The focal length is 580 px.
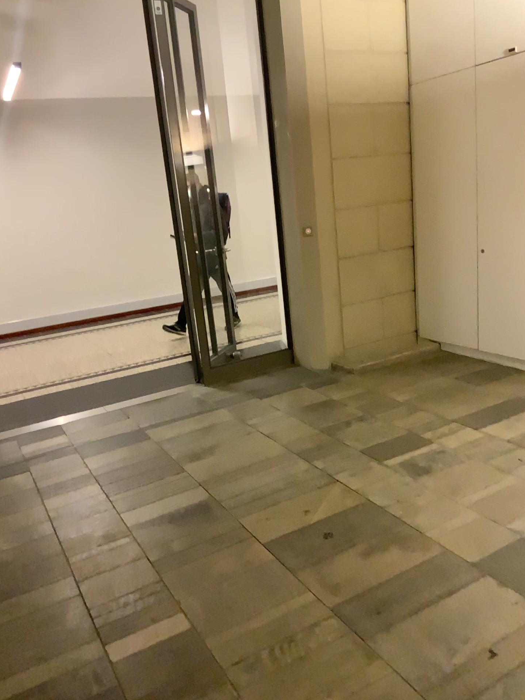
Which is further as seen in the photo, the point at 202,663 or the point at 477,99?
the point at 477,99

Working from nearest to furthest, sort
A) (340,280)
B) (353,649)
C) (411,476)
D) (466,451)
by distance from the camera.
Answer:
(353,649) < (411,476) < (466,451) < (340,280)

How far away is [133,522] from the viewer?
113 inches

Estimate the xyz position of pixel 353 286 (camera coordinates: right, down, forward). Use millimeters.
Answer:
(771, -537, 4928)

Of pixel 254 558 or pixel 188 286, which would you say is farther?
pixel 188 286

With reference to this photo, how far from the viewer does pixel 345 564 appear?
241 cm

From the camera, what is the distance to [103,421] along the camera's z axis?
4.33m

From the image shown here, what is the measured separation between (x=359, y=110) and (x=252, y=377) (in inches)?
92.3

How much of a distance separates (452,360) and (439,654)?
3.33 m

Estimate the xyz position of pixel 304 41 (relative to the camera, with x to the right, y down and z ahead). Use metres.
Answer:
(0.32, -2.33, 4.39)

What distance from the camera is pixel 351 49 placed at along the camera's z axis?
4.57 meters

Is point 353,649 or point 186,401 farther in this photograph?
point 186,401

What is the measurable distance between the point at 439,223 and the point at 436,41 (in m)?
1.38

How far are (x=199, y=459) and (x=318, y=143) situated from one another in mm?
2625

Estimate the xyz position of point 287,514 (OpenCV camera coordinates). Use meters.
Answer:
(0.12, 0.79, 2.82)

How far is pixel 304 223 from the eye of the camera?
4748 millimetres

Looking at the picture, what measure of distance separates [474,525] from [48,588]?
184 centimetres

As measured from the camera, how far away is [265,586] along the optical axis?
232 centimetres

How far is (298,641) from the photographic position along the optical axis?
2.02 metres

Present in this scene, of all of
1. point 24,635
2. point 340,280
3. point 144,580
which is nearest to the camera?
point 24,635

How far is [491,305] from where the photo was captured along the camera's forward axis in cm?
454

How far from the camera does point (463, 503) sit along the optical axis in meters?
2.75

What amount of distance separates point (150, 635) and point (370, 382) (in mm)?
2854
